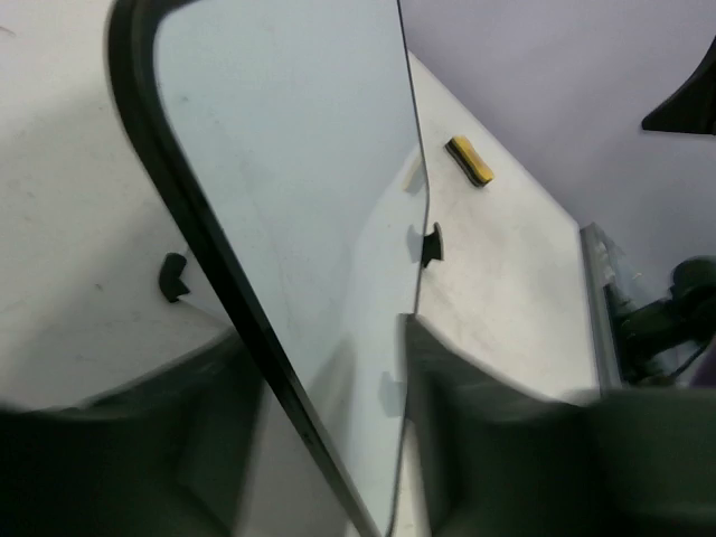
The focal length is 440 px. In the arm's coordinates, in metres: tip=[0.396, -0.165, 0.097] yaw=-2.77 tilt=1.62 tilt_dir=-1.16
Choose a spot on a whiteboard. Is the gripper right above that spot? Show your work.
Whiteboard: pixel (286, 97)
Where the gripper would land: (333, 322)
Gap right in the image ≈ -0.048 m
Gap up in the image ≈ 0.029 m
Image right, in the arm's axes = (cos(yaw), sin(yaw)) = (cos(-2.77), sin(-2.77)) = (-0.932, -0.363)
Image up, in the arm's axes = (-sin(yaw), cos(yaw)) = (0.363, -0.932)
Move = gap right × image right + gap up × image up = -0.048 × (-0.932, -0.363) + 0.029 × (0.363, -0.932) = (0.055, -0.010) m
New position = tip + move = (0.396, -0.165) + (0.055, -0.010) = (0.451, -0.175) m
Distance to move = √(0.055² + (-0.010)²) = 0.056 m
Lined up (within 0.02 m)? 0.056 ≥ 0.02, so no
